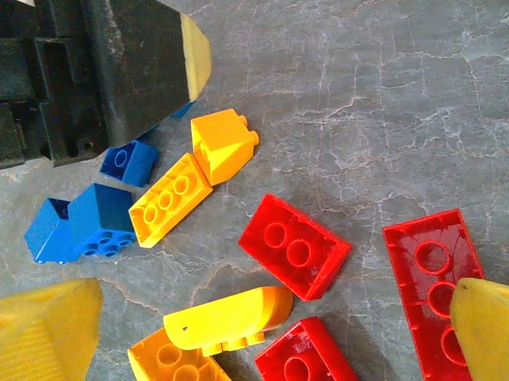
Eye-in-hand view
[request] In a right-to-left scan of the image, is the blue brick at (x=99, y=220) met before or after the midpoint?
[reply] after
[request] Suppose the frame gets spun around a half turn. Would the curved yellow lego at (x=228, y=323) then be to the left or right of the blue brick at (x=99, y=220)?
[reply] left
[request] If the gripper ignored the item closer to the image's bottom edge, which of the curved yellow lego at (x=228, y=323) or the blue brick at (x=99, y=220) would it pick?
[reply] the blue brick
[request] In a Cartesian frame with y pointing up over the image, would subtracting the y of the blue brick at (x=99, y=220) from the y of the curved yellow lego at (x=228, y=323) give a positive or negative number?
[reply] negative
